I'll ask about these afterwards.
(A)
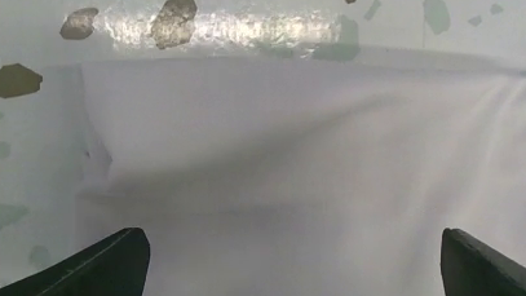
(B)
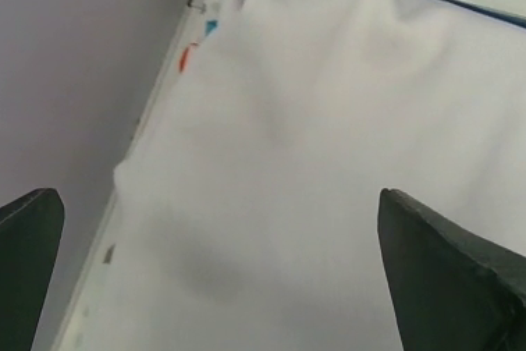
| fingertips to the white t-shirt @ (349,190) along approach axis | 84 mm |
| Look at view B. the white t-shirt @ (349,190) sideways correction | 65 mm to the right |
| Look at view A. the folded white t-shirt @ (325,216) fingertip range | 74 mm |
